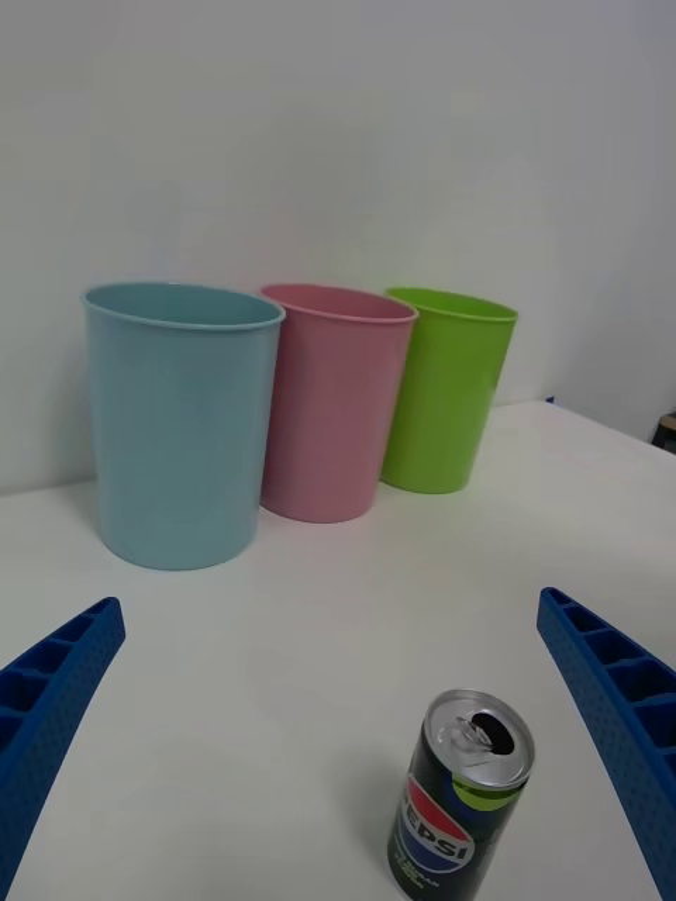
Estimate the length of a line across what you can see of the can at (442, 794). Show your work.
Physical size: about 5.0 cm
Edge pixels: (406, 783), (510, 816)
Apparent size = sqrt((510 - 406)^2 + (816 - 783)^2) = 109 px
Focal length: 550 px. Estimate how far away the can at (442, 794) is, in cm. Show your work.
Distance from the camera = focal length * physical size / apparent size = 550 * 5.0 / 109 = 25.2 cm
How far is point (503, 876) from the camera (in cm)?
29.8
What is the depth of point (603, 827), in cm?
33.0
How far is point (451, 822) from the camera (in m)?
0.249
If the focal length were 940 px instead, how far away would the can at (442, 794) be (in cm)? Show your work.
Distance from the camera = focal length * physical size / apparent size = 940 * 5.0 / 109 = 43.1 cm
